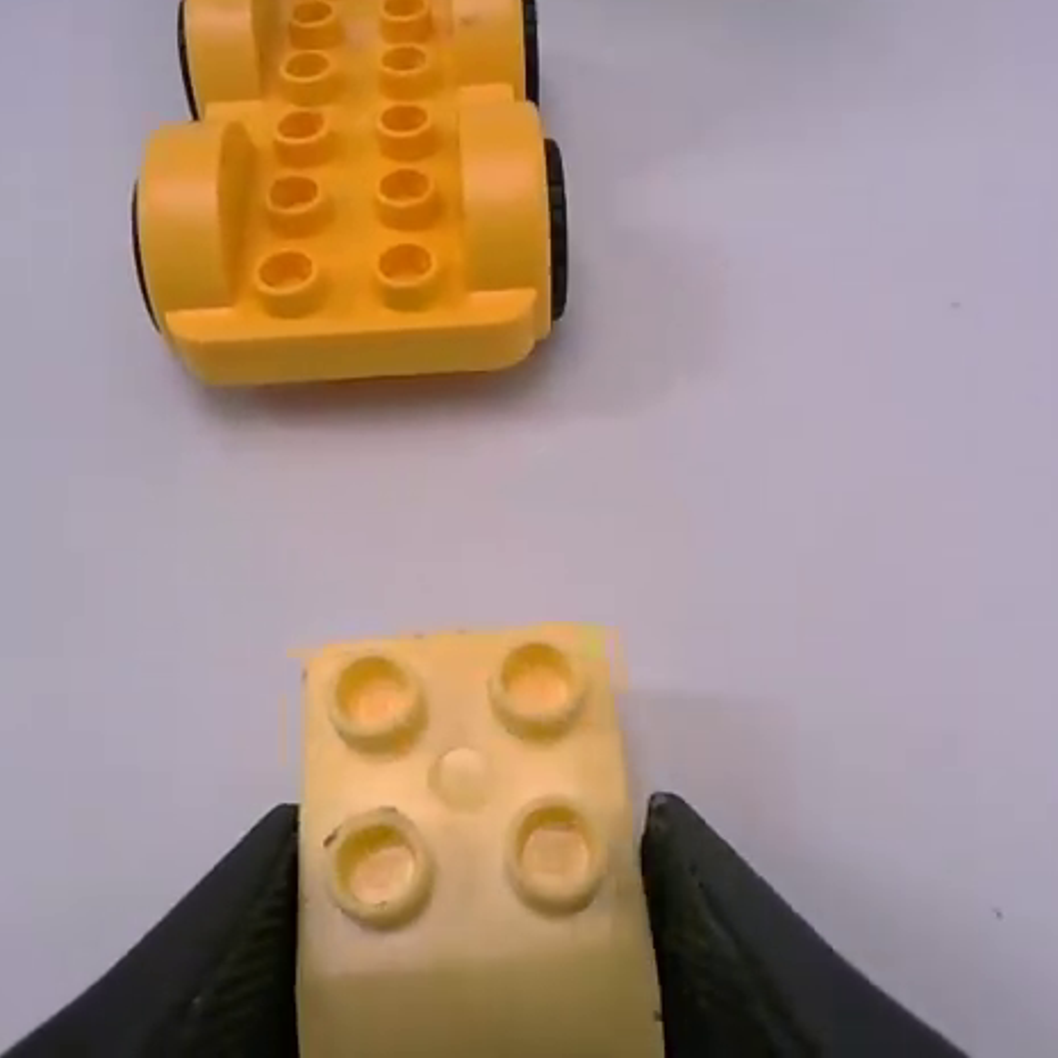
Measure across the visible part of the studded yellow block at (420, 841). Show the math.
Actual size ≈ 3.2 cm
Opposite edges: (301, 841), (631, 841)
Size in the image = 631 - 301 = 330 px
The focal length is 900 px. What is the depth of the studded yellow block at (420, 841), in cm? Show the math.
Depth = focal length × actual size / size in the image = 900 × 3.2 / 330 = 8.7 cm
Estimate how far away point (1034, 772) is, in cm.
10.5
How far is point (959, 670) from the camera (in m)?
0.112
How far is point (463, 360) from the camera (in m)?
0.125
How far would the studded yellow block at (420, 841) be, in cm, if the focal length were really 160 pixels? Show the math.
Depth = focal length × actual size / size in the image = 160 × 3.2 / 330 = 1.6 cm
